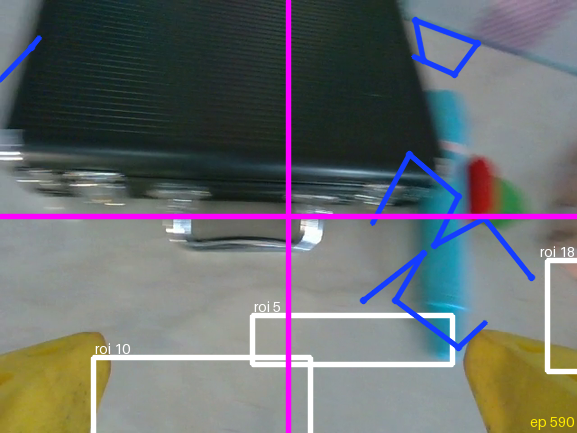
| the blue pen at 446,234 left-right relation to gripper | right |
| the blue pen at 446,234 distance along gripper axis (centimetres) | 17 |
